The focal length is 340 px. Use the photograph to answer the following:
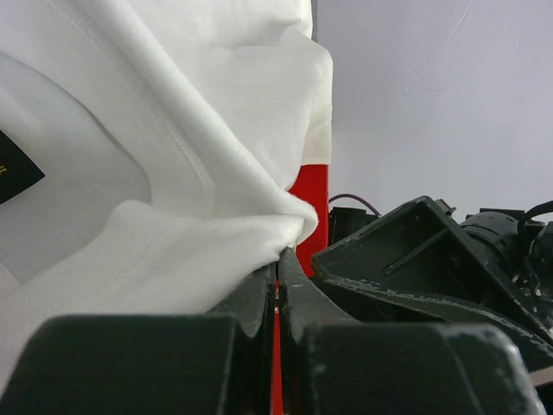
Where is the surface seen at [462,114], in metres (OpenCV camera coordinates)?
(0.375, -0.195, 0.695)

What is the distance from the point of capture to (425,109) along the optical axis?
710mm

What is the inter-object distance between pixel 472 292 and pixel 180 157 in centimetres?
15.8

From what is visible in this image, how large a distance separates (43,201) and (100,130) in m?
0.039

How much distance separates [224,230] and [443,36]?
67.5 centimetres

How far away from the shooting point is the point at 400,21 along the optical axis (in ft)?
2.067

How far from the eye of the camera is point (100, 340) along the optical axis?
0.032 m

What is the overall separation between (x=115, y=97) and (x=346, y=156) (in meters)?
0.734

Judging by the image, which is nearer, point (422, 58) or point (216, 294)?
point (216, 294)

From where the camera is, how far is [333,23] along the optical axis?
659 mm

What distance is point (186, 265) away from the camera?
0.418ft

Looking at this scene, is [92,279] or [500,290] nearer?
[92,279]

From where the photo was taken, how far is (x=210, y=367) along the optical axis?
0.031 m

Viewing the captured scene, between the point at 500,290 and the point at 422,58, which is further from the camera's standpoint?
the point at 422,58

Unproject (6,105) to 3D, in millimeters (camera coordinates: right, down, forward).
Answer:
(-103, -39, 125)

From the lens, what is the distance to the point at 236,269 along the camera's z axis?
0.117 m

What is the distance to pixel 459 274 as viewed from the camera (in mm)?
176

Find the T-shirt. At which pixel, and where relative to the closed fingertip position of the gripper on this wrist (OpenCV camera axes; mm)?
(174, 251), offset (-42, -2, -12)
